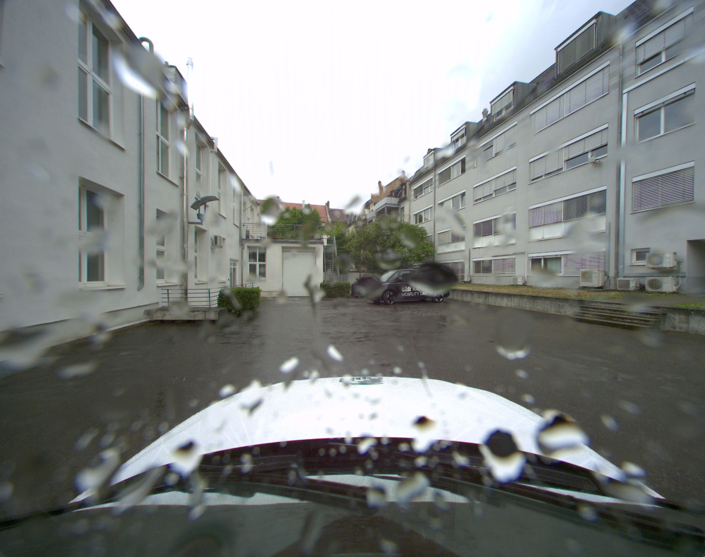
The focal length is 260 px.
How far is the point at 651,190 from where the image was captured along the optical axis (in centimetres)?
1164

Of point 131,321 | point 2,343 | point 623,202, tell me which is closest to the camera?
point 2,343

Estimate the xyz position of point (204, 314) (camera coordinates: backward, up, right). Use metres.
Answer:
(-7.46, -1.04, -4.33)

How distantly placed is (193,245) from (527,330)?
12.4 meters

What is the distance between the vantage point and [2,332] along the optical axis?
423 centimetres

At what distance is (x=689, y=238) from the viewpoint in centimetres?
1049

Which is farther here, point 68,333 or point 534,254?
point 534,254

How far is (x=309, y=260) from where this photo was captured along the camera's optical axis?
19.9 meters

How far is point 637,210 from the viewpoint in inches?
478

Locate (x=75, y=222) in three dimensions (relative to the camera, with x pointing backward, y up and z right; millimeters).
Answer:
(-5477, 1115, -5850)

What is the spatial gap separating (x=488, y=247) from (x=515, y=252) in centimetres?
259

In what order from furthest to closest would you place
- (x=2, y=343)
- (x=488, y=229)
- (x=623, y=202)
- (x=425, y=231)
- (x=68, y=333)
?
(x=425, y=231) > (x=488, y=229) > (x=623, y=202) > (x=68, y=333) > (x=2, y=343)

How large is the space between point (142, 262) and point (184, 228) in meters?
2.64

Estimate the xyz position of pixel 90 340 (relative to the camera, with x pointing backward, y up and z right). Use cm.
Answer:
(-541, -129, -547)

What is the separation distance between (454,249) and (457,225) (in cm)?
214

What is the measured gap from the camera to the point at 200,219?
38.4 ft

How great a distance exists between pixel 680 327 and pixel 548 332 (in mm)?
3439

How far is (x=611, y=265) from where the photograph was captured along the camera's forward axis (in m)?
13.0

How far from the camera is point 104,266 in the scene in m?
6.91

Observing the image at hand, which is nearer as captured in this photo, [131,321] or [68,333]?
[68,333]

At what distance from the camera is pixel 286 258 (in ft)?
64.5

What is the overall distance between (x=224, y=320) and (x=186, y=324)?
0.96 m

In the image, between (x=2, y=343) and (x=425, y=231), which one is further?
(x=425, y=231)
